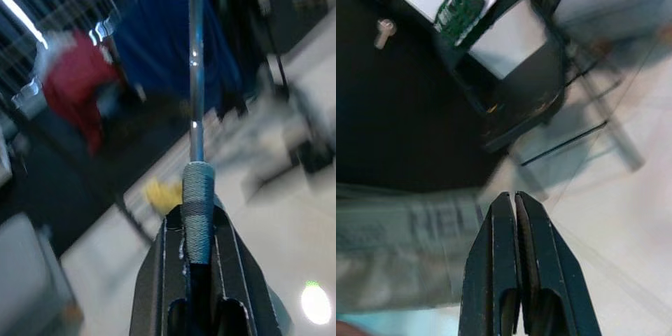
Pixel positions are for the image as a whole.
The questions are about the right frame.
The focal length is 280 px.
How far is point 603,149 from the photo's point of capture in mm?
919

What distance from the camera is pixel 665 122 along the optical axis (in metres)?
0.82

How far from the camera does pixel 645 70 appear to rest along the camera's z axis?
93.9 cm

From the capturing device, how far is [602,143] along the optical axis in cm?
93.1

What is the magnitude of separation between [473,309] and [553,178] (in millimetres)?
963

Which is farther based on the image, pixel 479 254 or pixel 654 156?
pixel 654 156

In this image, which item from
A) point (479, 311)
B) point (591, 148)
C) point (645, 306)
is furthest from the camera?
point (591, 148)

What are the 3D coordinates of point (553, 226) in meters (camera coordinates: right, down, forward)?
(0.015, 0.018, 0.089)

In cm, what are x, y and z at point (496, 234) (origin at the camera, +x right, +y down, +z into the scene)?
(-0.2, 1.9, 8.2)

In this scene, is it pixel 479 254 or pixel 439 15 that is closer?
pixel 479 254

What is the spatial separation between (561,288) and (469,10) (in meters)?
0.87

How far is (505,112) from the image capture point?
828mm

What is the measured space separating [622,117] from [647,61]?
205 mm

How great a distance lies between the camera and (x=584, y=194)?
88.9cm

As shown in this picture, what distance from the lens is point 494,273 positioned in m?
0.07

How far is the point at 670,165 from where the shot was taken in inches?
30.63

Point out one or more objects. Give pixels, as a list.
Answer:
- garment [367, 258]

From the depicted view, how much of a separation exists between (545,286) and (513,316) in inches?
0.42
